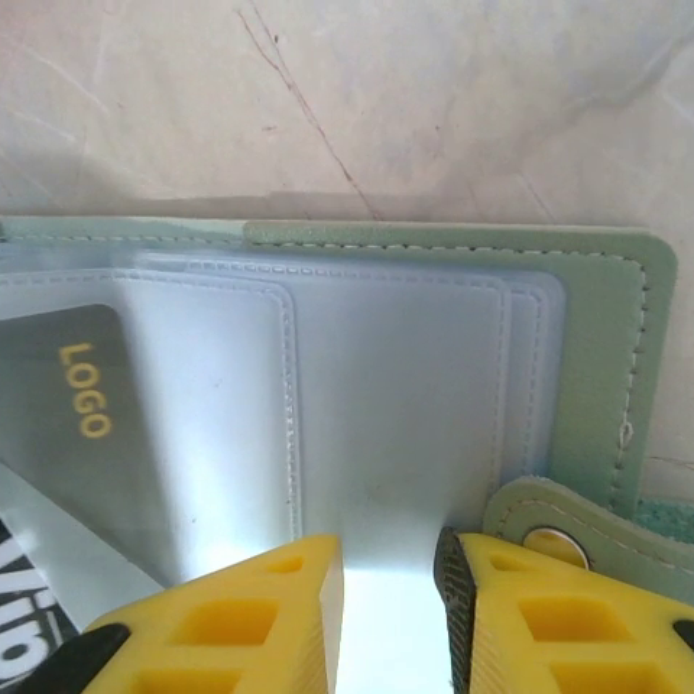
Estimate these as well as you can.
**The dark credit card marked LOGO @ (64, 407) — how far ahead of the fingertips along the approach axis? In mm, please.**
18 mm

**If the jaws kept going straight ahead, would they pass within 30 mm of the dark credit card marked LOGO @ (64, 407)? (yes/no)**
No

